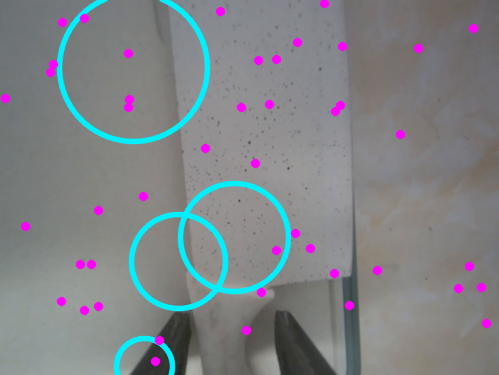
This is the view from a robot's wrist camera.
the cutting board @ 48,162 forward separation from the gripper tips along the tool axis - 1.6 centimeters
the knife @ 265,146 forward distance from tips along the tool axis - 2.2 centimeters
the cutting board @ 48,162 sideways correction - left by 6.8 centimeters
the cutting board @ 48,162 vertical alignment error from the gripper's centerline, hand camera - up by 6.0 centimeters
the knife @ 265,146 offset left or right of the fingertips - right by 1.8 centimeters
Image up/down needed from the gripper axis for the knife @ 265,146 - up
